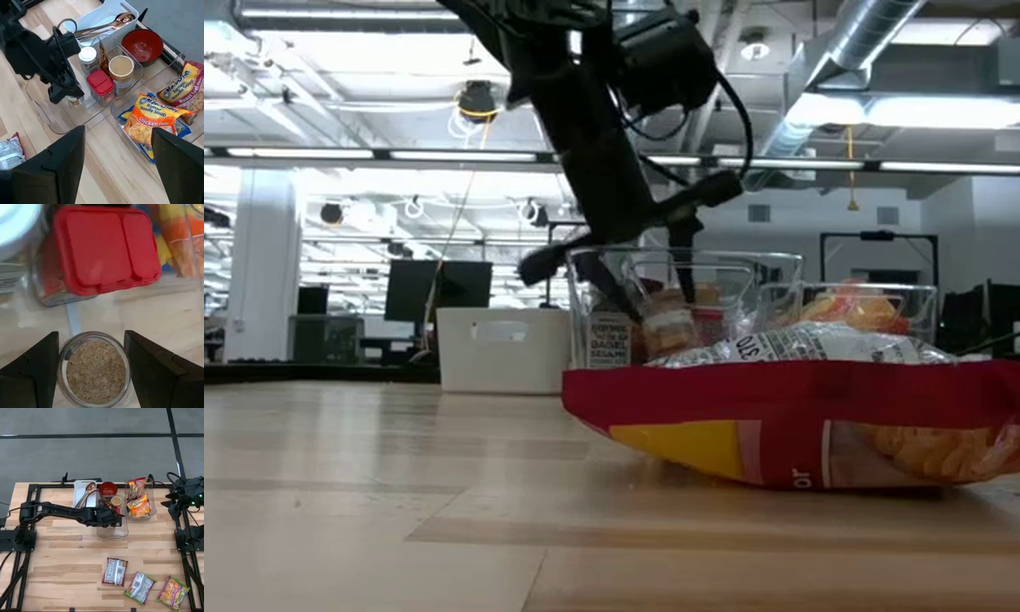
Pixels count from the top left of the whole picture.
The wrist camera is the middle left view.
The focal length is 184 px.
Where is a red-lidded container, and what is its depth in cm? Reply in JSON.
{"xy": [104, 246], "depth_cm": 9.8}
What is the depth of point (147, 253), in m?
0.109
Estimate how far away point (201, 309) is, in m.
0.260
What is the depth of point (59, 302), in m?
0.156
